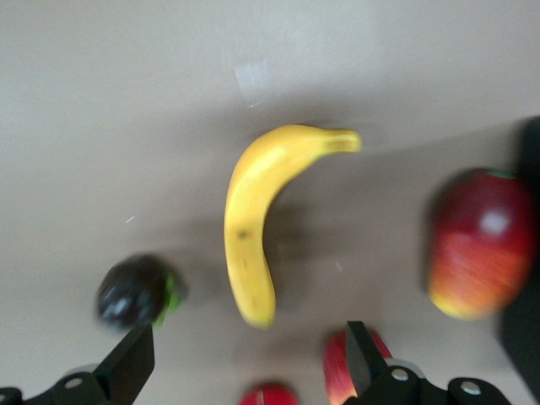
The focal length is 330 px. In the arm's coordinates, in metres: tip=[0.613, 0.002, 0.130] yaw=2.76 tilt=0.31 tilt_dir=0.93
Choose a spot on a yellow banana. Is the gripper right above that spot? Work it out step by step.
Yellow banana: pixel (254, 229)
Going straight down, the gripper lands at: (272, 219)
Offset right in the picture ≈ -0.011 m
Offset up in the picture ≈ 0.009 m (measured in the arm's xy plane; from this camera angle, the point appears below the landing spot)
Picture right, in the arm's axes = (cos(yaw), sin(yaw)) = (cos(2.76), sin(2.76)) = (-0.928, 0.372)
Picture up, in the arm's axes = (-sin(yaw), cos(yaw)) = (-0.372, -0.928)
Move = offset right × picture right + offset up × picture up = -0.011 × (-0.928, 0.372) + 0.009 × (-0.372, -0.928) = (0.007, -0.012) m
Target = tip + move = (0.613, 0.002) + (0.007, -0.012) = (0.620, -0.010) m
Length of the move = √(0.007² + (-0.012)²) = 0.014 m
Lined up (within 0.02 m)? 0.014 < 0.02, so yes
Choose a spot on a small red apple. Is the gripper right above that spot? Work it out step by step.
Small red apple: pixel (337, 371)
Going straight down, the gripper lands at: (272, 219)
Offset right in the picture ≈ 0.058 m
Offset up in the picture ≈ -0.121 m
Picture right, in the arm's axes = (cos(yaw), sin(yaw)) = (cos(2.76), sin(2.76)) = (-0.928, 0.372)
Picture up, in the arm's axes = (-sin(yaw), cos(yaw)) = (-0.372, -0.928)
Move = offset right × picture right + offset up × picture up = 0.058 × (-0.928, 0.372) + (-0.121) × (-0.372, -0.928) = (-0.009, 0.134) m
Target = tip + move = (0.613, 0.002) + (-0.009, 0.134) = (0.604, 0.136) m
Length of the move = √((-0.009)² + 0.134²) = 0.134 m
Lined up (within 0.02 m)? 0.134 ≥ 0.02, so no
